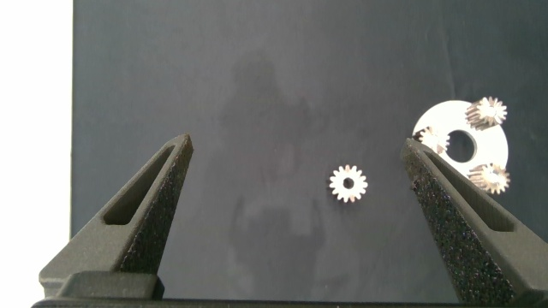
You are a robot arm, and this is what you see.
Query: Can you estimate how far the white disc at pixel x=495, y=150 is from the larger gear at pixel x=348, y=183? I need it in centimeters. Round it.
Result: 22 centimetres.
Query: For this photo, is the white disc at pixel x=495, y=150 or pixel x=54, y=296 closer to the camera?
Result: Pixel x=54, y=296.
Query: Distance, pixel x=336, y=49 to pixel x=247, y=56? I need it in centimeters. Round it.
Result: 14 centimetres.
